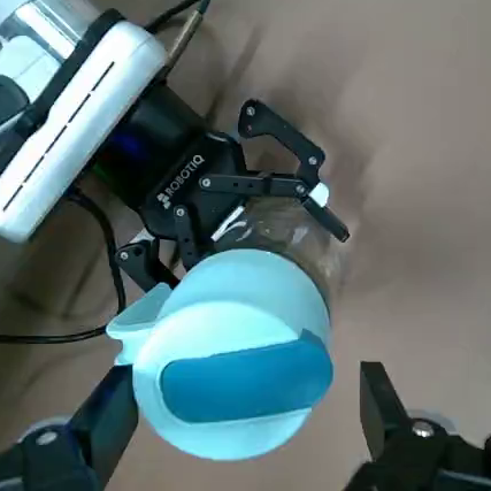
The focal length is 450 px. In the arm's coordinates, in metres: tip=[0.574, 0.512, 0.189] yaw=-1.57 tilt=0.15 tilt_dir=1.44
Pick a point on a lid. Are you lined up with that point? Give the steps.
Lid: at (228, 358)
Where the gripper would land: (252, 372)
Offset right in the image ~ -0.002 m
Offset up in the image ~ 0.016 m
Image right, in the arm's axes = (cos(yaw), sin(yaw)) = (cos(-1.57), sin(-1.57)) = (0.001, -1.000)
Image up, in the arm's axes = (-sin(yaw), cos(yaw)) = (1.000, 0.001)
Move = offset right * image right + offset up * image up = -0.002 * (0.001, -1.000) + 0.016 * (1.000, 0.001) = (0.016, 0.002) m
New position = tip + move = (0.574, 0.512) + (0.016, 0.002) = (0.590, 0.514) m
Distance to move = sqrt(0.016**2 + 0.002**2) = 0.016 m
Lined up (within 0.02 m)? 0.016 < 0.02, so yes
